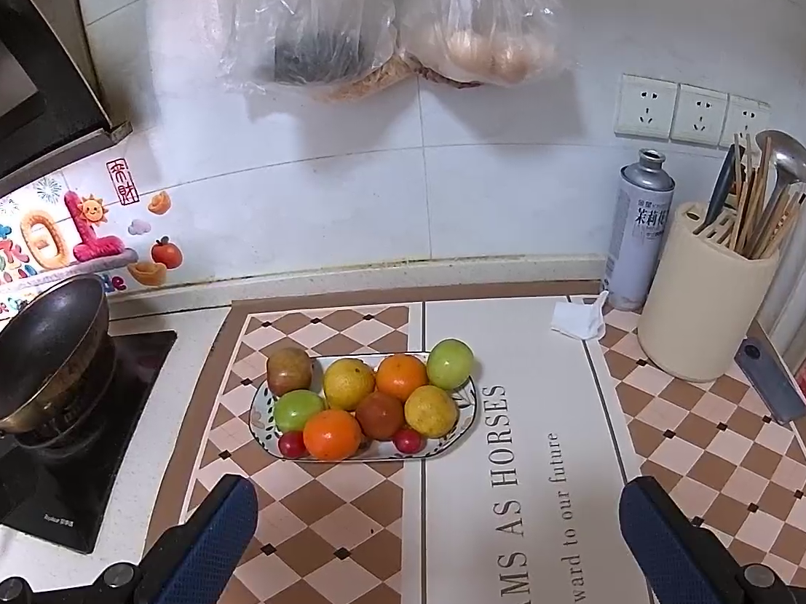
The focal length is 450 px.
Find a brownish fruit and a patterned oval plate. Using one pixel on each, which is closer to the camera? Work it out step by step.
Brownish fruit: at (381, 414), depth ≈ 47.6 cm
Patterned oval plate: at (466, 397), depth ≈ 52.7 cm
Comparison: 47.6 < 52.7
Closer: brownish fruit
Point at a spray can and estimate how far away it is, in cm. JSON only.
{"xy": [643, 191], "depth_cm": 51.3}
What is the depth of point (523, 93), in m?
0.498
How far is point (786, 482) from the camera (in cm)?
42.0
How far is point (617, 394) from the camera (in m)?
0.544
